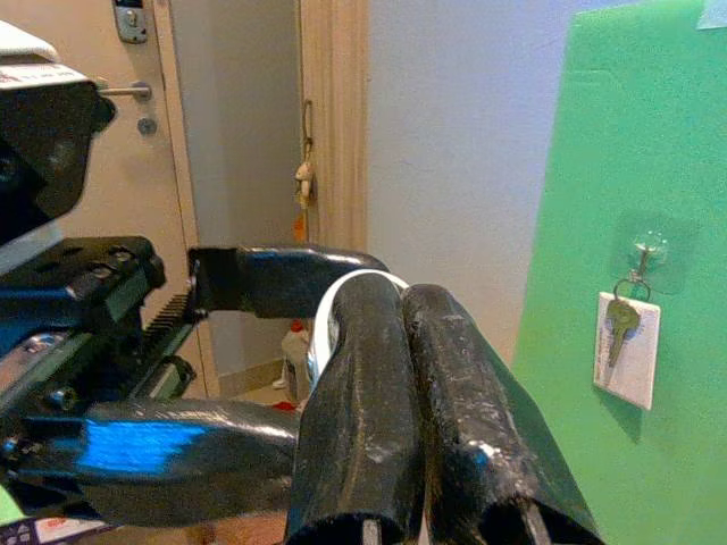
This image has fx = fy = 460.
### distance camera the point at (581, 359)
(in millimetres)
The depth is 380 millimetres.

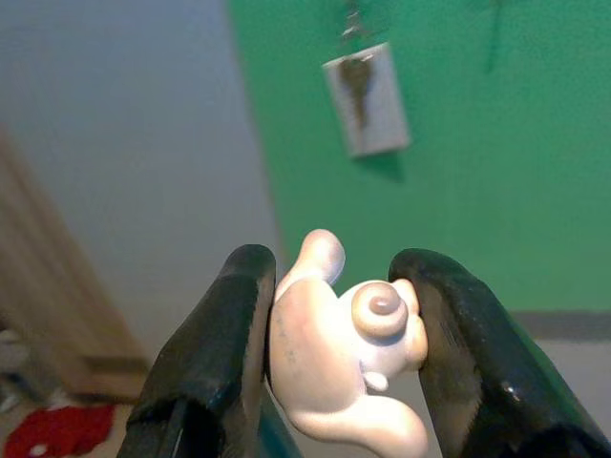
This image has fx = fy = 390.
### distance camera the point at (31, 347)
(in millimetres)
The depth is 896 millimetres.

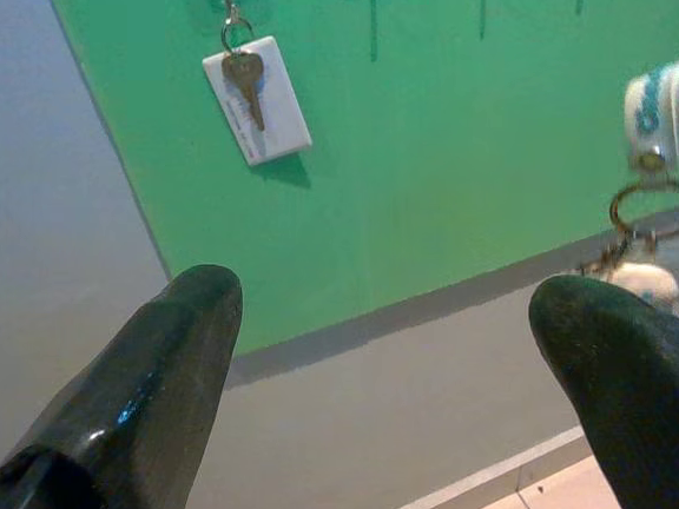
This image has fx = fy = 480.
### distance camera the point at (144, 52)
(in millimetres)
The depth is 296 millimetres.

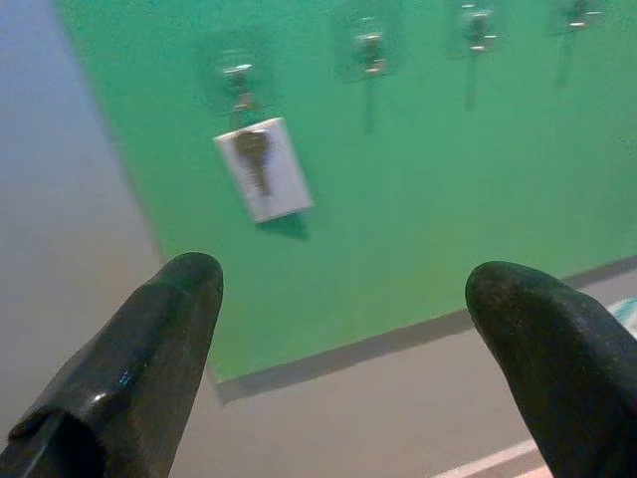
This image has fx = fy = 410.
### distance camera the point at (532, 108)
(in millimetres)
The depth is 361 millimetres.

